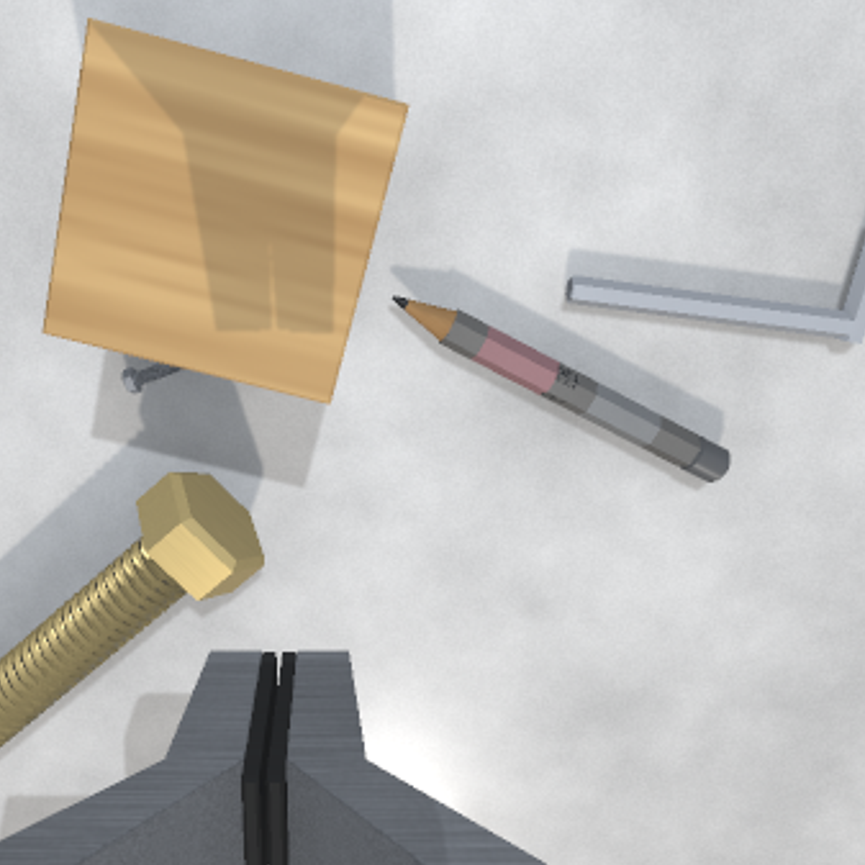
Input: What's the approach distance from the fingertips to the bolt seen at (98, 619)? A rough figure will do.
Output: Roughly 81 mm.
Input: how far left-right is the cube relative to the hand
A rough figure will do.
Output: 13 mm to the left, more or less.
Input: What vertical jog, in the tool frame, puts the fingertips in line with the pencil? A rough figure will do.
Output: Looks like 29 mm up.
Input: Gripper-frame vertical error to the cube? A rough figure will do.
Output: Move 75 mm up.
Input: Measure how far the bolt seen at (147, 376) sits above or below the gripper's centerline in the wrist view. A rough figure will do.
Output: Looks like 30 mm up.
